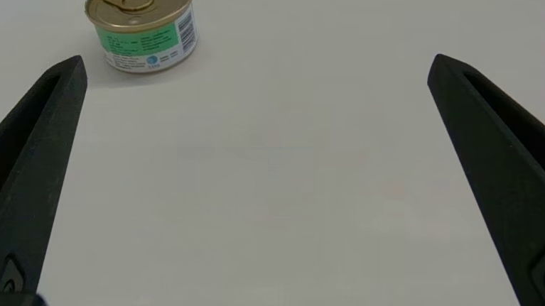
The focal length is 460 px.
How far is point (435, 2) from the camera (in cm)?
32.0
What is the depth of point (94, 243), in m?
0.205
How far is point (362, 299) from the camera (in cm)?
17.6
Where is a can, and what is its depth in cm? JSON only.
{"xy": [138, 7], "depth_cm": 28.4}
